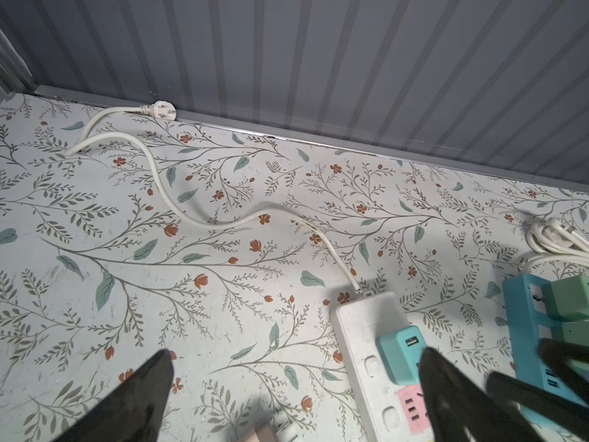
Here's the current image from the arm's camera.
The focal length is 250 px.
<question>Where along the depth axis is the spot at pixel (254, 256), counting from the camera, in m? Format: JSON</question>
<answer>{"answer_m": 0.313}</answer>
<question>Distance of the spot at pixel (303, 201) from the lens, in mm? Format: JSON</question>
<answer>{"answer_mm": 363}</answer>
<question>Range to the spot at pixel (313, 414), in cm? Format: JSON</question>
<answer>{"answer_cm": 24.6}</answer>
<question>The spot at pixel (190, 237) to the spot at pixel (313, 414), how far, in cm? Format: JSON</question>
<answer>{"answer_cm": 22.9}</answer>
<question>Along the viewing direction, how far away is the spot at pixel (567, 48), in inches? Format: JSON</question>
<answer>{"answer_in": 12.6}</answer>
